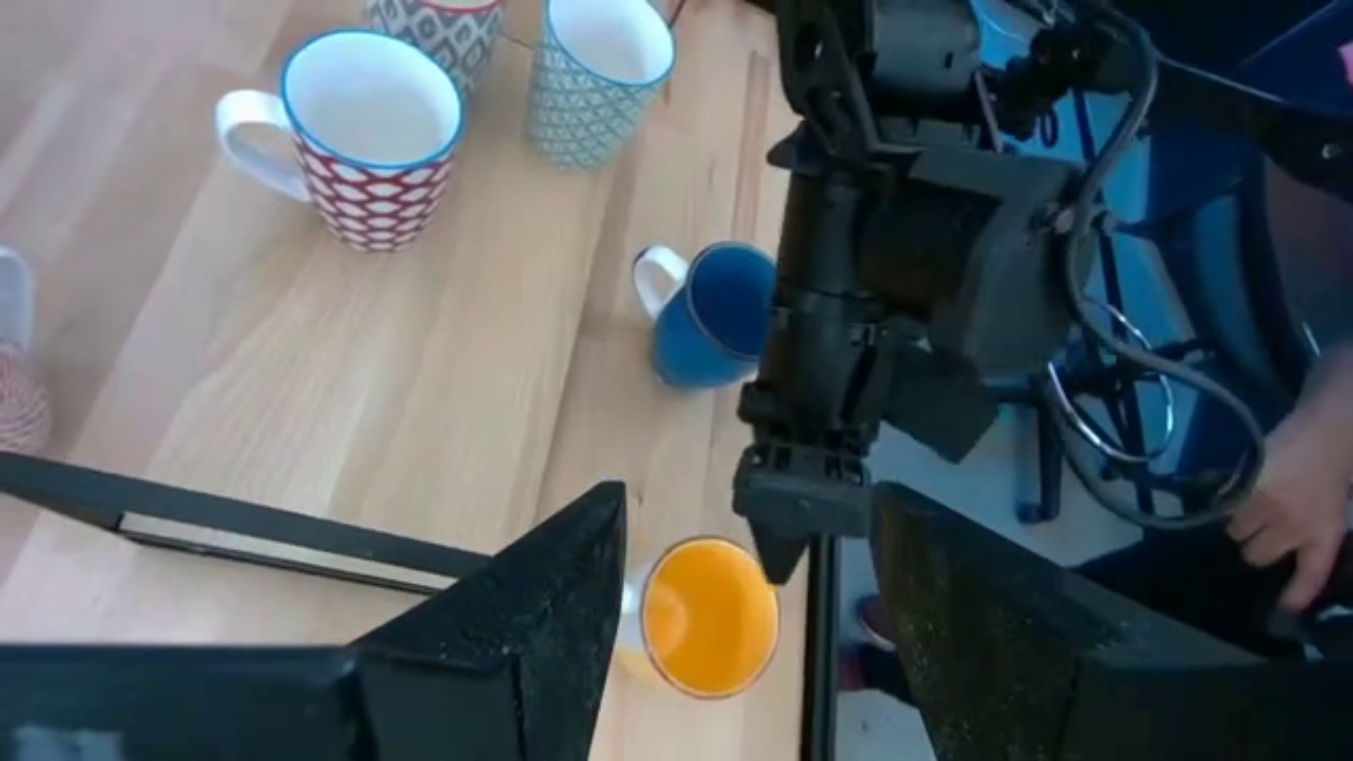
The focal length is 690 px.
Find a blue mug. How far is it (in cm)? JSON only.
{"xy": [707, 307], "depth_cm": 48.8}
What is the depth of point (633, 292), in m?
0.558
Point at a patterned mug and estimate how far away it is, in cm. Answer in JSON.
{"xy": [461, 45], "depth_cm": 41.3}
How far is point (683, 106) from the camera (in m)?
0.649
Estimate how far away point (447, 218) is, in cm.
46.4
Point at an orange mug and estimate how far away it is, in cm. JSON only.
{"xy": [688, 584], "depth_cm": 40.4}
